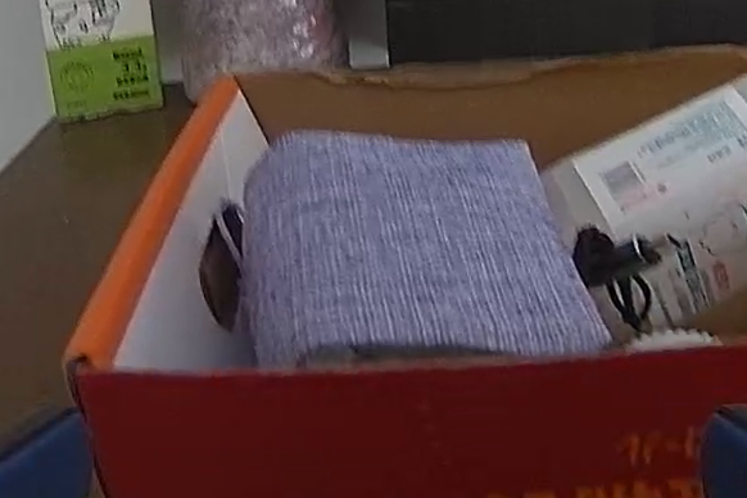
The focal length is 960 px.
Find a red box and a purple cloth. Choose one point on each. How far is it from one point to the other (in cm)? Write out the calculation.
Red box: at (416, 474), depth ≈ 20.1 cm
Purple cloth: at (380, 248), depth ≈ 23.3 cm
Difference in the image plane ≈ 4.8 cm
Depth difference = 23.3 - 20.1 = 3.2 cm
Total distance = √(difference in the image plane² + depth difference²) = √(4.8² + 3.2²) = 5.8 cm
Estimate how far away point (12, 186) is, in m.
0.502
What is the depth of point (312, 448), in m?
0.198
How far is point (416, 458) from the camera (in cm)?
19.9
